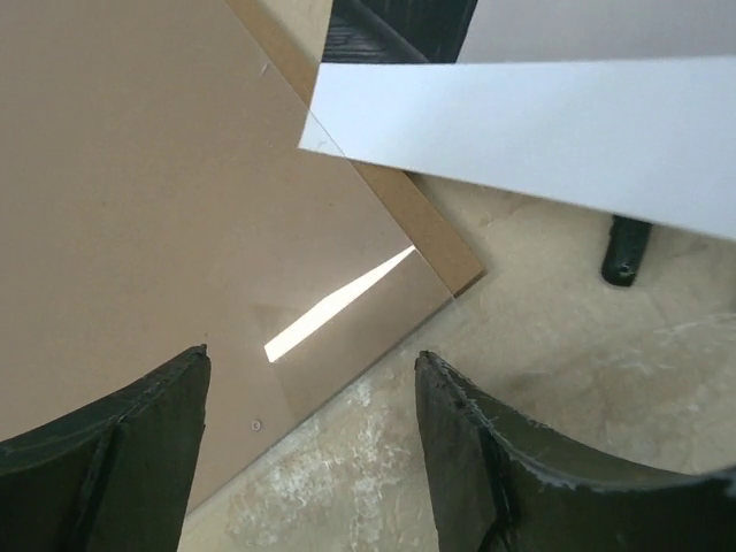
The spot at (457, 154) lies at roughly 18.0 centimeters from the camera.
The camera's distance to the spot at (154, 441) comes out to 9.9 centimeters.
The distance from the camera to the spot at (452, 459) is 10.2 centimeters.
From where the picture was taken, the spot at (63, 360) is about 26.3 centimeters away.
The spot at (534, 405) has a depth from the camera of 17.1 centimeters.
